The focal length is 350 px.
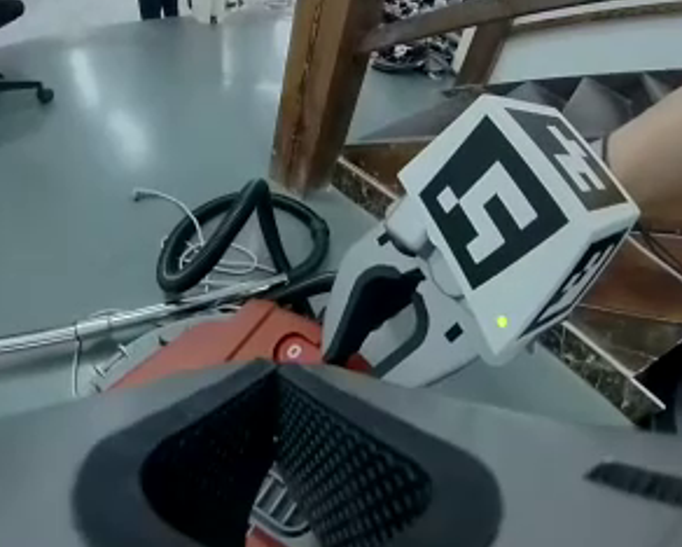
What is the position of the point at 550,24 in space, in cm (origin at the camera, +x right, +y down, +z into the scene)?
(114.6, -120.0, 145.0)

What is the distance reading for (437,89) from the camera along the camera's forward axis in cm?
196.0

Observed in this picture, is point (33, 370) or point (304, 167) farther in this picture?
point (304, 167)

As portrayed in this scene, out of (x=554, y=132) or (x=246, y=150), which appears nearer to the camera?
(x=554, y=132)

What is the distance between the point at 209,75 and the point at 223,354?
5.280 feet

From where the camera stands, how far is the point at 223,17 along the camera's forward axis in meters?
2.013

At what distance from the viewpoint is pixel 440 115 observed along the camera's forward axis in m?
1.115

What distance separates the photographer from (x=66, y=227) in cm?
72.1

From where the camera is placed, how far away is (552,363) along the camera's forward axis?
0.900 m

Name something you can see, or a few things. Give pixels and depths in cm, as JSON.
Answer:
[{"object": "vacuum", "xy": [216, 347], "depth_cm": 25.9}]

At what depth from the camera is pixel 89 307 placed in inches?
25.08

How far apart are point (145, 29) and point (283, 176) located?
5.889 feet

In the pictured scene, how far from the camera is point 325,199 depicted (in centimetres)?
106.1

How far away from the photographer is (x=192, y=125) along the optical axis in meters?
1.127

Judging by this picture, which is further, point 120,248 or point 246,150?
point 246,150

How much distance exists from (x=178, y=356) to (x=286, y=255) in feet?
1.931

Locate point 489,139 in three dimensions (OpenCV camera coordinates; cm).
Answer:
(5.6, -4.7, 12.1)

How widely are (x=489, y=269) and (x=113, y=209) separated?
0.950m
